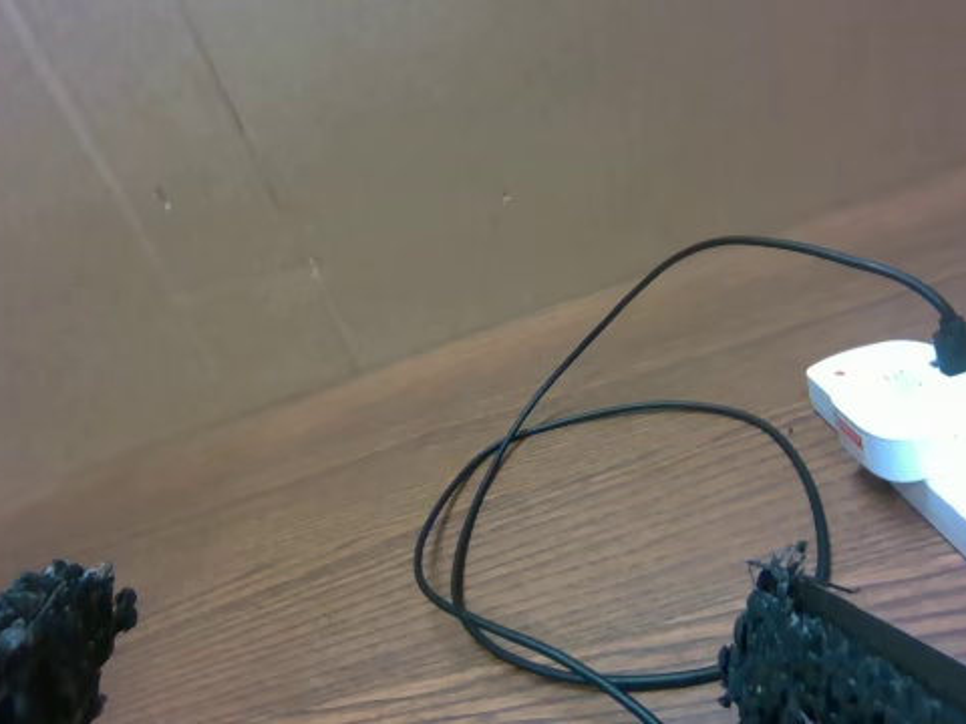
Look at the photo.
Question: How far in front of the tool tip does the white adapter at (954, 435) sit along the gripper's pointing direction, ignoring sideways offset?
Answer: ~6 in.

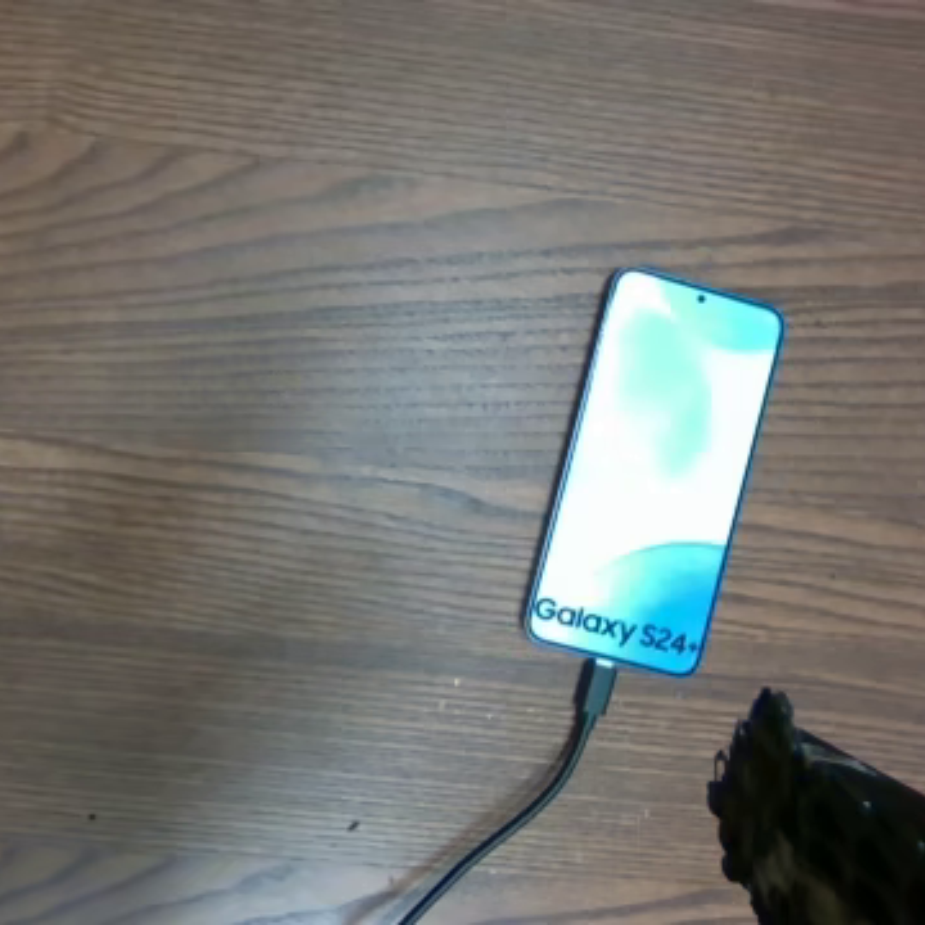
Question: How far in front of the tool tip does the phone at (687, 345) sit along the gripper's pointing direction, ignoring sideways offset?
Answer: ~10 in.

